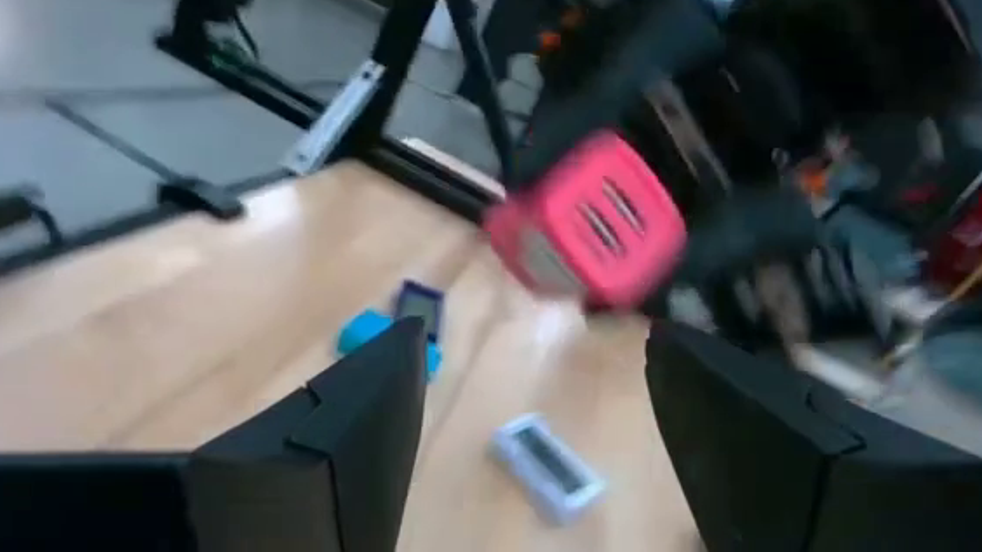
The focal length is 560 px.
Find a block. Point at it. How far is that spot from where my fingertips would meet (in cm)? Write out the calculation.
Where the fingertips would meet: at (533, 336), depth ≈ 10.9 cm
Block: at (591, 223), depth ≈ 13.7 cm
Forward = object depth − fingertip depth = 13.7 − 10.9 = 2.8 cm
Right of the fingertips ≈ 1.7 cm
Down from the fingertips ≈ -2.3 cm
Distance = √(forward² + right² + down²) = √(2.8² + 1.7² + (-2.3)²) = 4.0 cm
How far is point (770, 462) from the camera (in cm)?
6.7
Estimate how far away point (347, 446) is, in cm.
6.2
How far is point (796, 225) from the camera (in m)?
0.169
